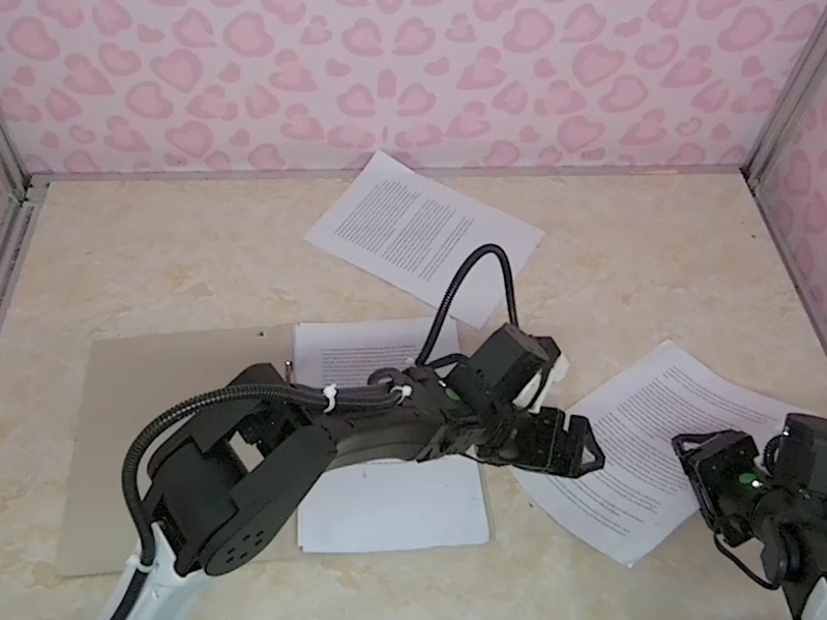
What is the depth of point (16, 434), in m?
0.959
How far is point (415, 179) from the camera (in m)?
1.234
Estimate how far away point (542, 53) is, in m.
1.103
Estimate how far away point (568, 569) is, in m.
0.848
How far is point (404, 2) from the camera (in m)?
1.044
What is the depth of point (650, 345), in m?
1.036
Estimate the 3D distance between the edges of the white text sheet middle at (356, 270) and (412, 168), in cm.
21.0
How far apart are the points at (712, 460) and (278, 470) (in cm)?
46.8
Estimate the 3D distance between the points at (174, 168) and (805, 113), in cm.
96.5
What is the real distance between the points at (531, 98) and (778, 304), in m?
0.450
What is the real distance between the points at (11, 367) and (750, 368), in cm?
96.7
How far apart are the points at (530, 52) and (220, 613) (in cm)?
82.3
